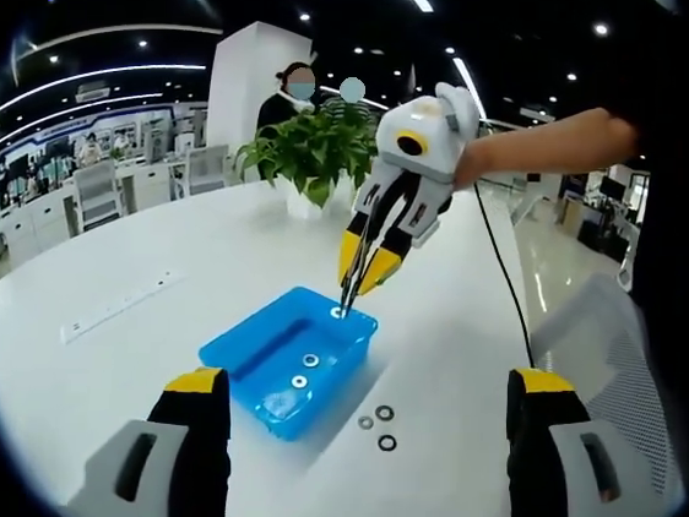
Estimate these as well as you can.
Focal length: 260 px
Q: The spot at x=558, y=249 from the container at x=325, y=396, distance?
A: ~4.346 metres
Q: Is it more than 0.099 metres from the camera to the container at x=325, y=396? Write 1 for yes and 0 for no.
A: 1
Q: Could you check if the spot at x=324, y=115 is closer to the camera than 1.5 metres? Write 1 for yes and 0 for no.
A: 1
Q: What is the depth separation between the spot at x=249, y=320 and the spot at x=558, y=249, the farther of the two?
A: ~2.748 metres
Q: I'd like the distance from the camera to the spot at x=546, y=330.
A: ~0.316 metres
